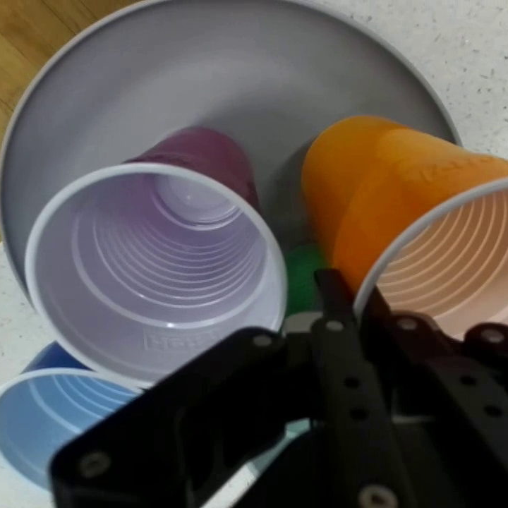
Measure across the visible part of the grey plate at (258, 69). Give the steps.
Actual span ≈ 22.3 cm
Edge pixels: (0, 159), (430, 91)
Apparent span = √((430 - 0)² + (159 - 91)²) = 435 px
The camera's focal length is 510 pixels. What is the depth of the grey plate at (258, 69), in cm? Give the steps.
Distance from the camera = focal length · actual span / apparent span = 510 · 22.3 / 435 = 26.1 cm
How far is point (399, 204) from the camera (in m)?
0.144
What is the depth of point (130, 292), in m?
0.234
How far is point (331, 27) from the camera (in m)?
0.240
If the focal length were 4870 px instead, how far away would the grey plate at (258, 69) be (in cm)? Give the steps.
Distance from the camera = focal length · actual span / apparent span = 4870 · 22.3 / 435 = 249.7 cm
